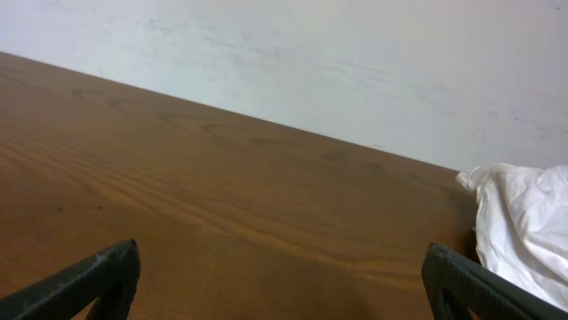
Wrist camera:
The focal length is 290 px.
**Question:** Can you see if the white cloth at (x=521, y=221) is left of the fingertips?
**Answer:** nope

**Question:** What is the forward (approach-axis) distance from the jaw tips to the white cloth? No need to be exact.
**Answer:** 7in

